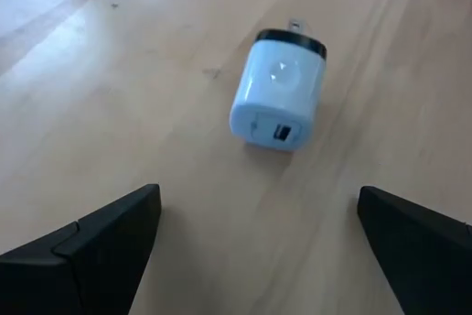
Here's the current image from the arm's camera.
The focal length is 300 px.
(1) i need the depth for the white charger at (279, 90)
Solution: roughly 10.5 centimeters
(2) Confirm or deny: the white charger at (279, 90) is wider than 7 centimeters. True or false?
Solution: false
